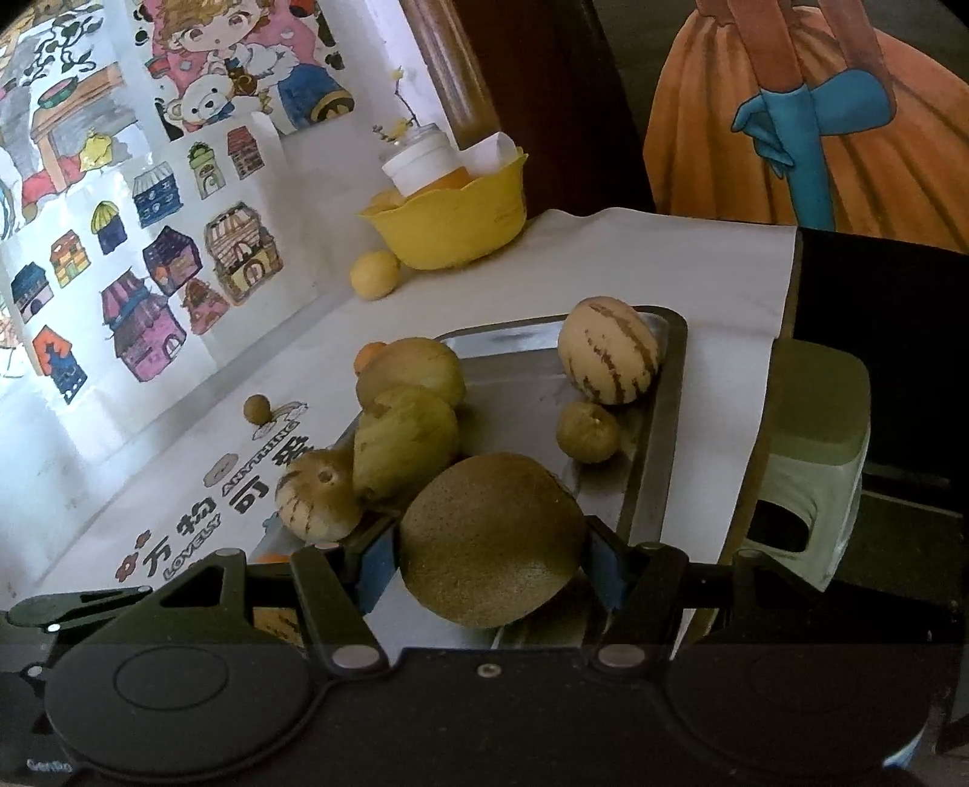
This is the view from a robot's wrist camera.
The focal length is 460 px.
Operator: Tell me how far into the scene the yellow fruit near (x=375, y=274) sits, measured from the camera. Use mm.
Robot: 500 millimetres, roughly.
Operator: whats closer to the camera the tan fruit near (x=607, y=348) or the yellow bowl
Robot: The tan fruit is in front.
Operator: Would you mind estimating how wide the tan fruit near (x=607, y=348) is? Use mm.
Robot: Around 46 millimetres, I'd say.
